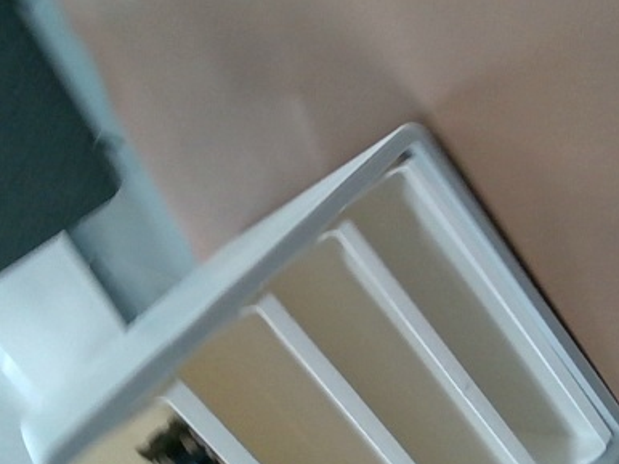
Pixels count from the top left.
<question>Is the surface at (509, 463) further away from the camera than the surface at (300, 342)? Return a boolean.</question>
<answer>True</answer>
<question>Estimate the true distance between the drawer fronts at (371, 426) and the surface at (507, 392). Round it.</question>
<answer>About 16 cm.</answer>
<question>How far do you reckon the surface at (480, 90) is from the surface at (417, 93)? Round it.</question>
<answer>About 5 cm.</answer>
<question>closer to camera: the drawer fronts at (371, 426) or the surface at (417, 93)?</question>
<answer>The drawer fronts at (371, 426).</answer>
